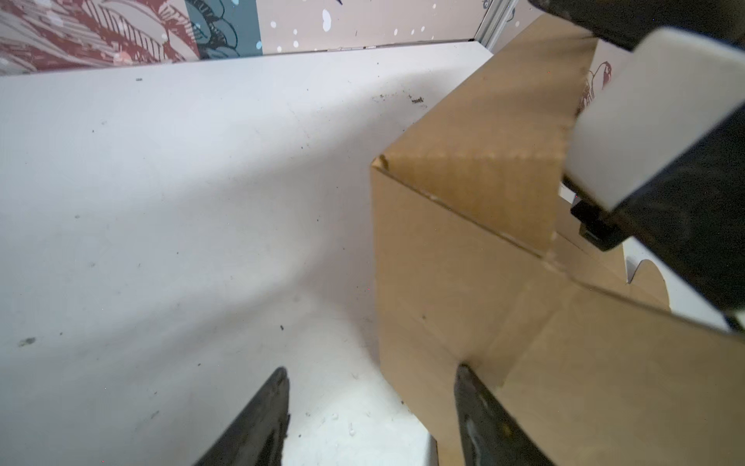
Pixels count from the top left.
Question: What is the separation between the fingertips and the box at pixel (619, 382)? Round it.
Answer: Around 3 inches.

